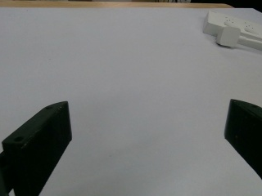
What's the z-distance of the strip at (261, 34) from the camera?
A: 711 mm
B: 1351 mm
C: 374 mm
D: 197 mm
C: 374 mm

If I'm looking through this camera, how far away is pixel (100, 180)?
A: 301 mm
B: 625 mm
C: 1296 mm
D: 145 mm
D: 145 mm

Give me the range from the camera to pixel (37, 182).
A: 32 mm
B: 68 mm
C: 142 mm
B: 68 mm

Tell me how far into the scene pixel (162, 18) sits, measured from the camera.
A: 410 mm
B: 734 mm
A: 410 mm

Taking 100 mm as the threshold, is pixel (16, 25) beyond it from the camera?
A: Yes
B: No
A: Yes

